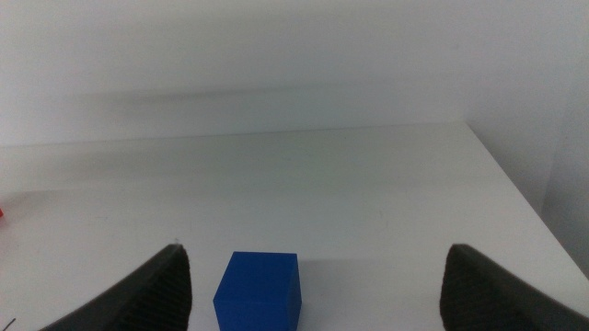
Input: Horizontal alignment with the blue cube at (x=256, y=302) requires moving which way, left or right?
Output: left
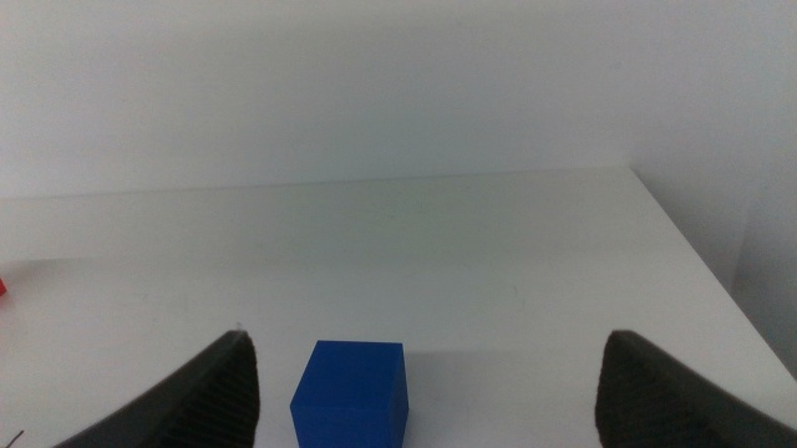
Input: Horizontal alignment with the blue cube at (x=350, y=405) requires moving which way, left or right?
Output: left
